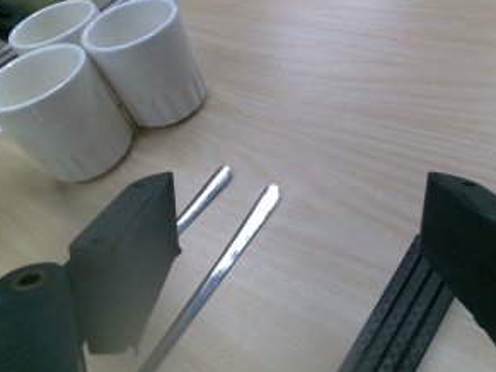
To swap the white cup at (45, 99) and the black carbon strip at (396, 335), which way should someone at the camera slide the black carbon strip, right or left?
left
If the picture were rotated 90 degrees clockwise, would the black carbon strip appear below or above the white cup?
below
